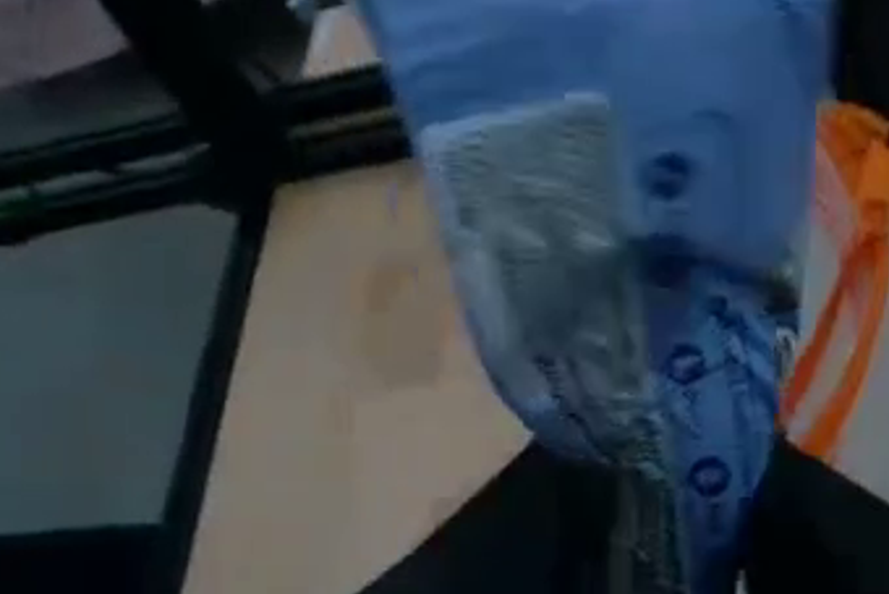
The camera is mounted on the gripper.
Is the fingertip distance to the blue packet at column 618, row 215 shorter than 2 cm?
nope
